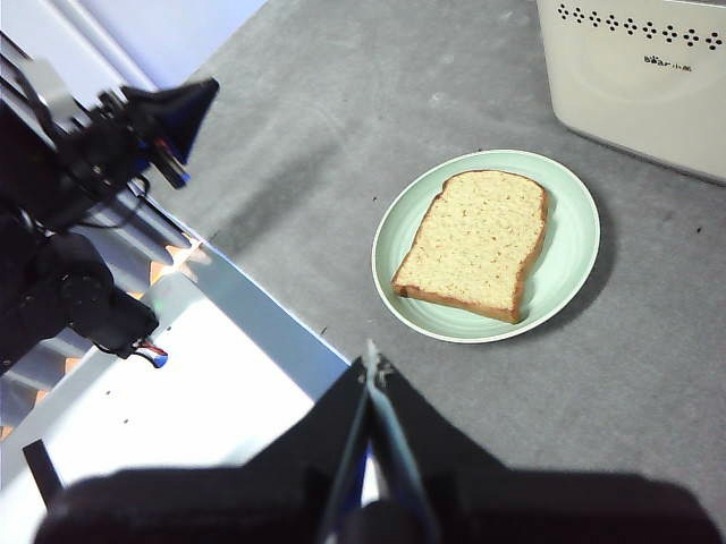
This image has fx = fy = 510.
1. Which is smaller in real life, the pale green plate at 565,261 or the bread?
the bread
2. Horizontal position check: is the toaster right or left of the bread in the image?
right
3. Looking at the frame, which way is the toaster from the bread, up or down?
up
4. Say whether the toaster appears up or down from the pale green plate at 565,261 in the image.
up
